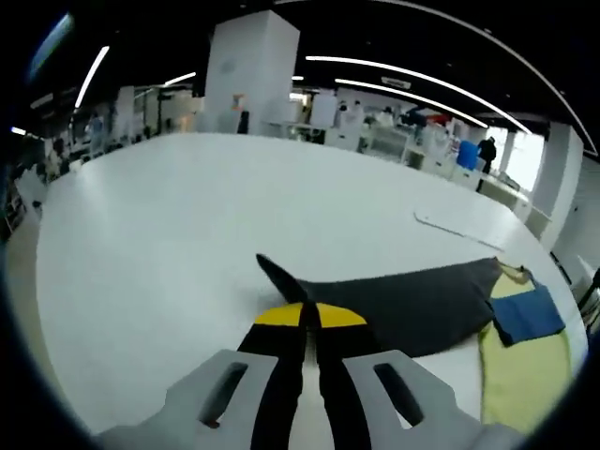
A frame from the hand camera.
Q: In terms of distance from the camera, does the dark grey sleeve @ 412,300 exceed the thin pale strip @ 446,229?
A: No.
